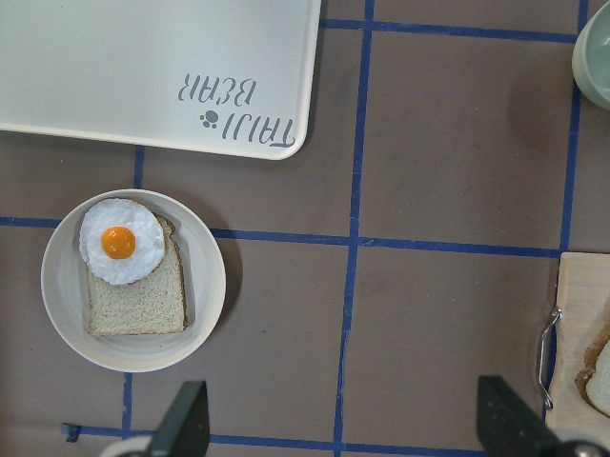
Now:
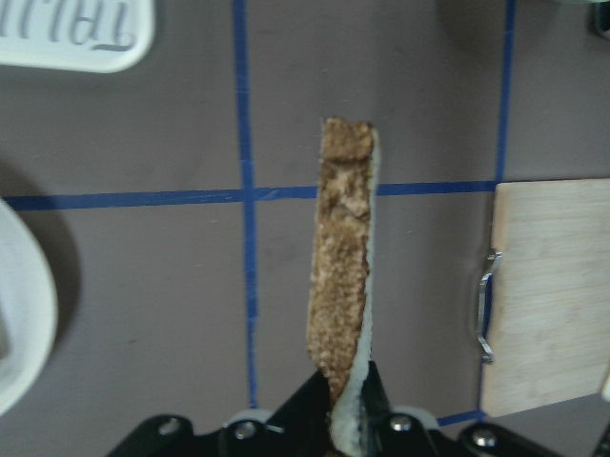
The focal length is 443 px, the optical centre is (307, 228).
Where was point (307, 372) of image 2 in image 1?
[384, 382]
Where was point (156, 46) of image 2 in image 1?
[307, 143]
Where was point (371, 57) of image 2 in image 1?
[452, 151]
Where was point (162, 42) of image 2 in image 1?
[309, 141]
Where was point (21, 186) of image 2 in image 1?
[217, 222]
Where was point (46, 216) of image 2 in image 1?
[228, 242]
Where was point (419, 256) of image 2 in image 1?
[487, 304]
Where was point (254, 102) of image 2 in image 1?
[364, 179]
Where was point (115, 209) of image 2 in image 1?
[268, 242]
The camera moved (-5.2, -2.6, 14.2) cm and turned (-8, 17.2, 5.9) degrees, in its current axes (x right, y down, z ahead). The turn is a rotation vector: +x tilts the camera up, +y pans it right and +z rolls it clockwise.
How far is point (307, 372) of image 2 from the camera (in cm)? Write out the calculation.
Match in image 1: (384, 382)
Lens distortion: small
With the camera's turn undone = (384, 382) rotated by (8, -17.2, -5.9) degrees = (261, 312)
Parallax in y = 312 - 372 = -60 px
Pixels from centre = 312 - 228 = 84 px
Depth = (focal length * move down - pixels from centre * move ahead) / parallax = (443 * (-2.6) - 84 * 14.2) / (-60) = (-1151.8 - 1192.8) / (-60) = -2344.6 / (-60) = 39.1 cm
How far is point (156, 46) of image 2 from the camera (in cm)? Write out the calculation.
Match in image 1: (307, 143)
Lens distortion: small
With the camera's turn undone = (307, 143) rotated by (8, -17.2, -5.9) degrees = (154, 78)
Parallax in y = 78 - 46 = 32 px
Pixels from centre = 78 - 228 = -150 px
Depth = (focal length * move down - pixels from centre * move ahead) / parallax = (443 * (-2.6) - (-150) * 14.2) / 32 = (-1151.8 - (-2130)) / 32 = 978.2 / 32 = 30.6 cm
